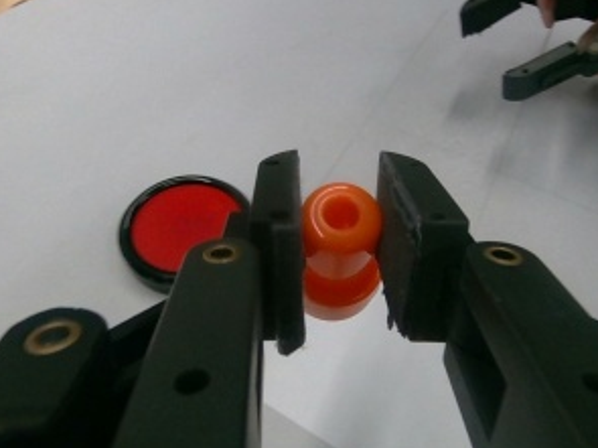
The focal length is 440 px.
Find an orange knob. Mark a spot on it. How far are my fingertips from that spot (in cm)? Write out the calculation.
Where the fingertips would meet: pixel (327, 212), depth ≈ 10.8 cm
Orange knob: pixel (341, 219), depth ≈ 10.7 cm
Ahead = object depth − fingertip depth = 10.7 − 10.8 = -0.1 cm
Right of the fingertips ≈ 0.3 cm
Down from the fingertips ≈ 0.2 cm
Distance = √(ahead² + right² + down²) = √((-0.1)² + 0.3² + 0.2²) = 0.4 cm
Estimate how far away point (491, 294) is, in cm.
6.8
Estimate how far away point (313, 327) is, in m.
0.208
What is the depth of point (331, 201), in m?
0.105
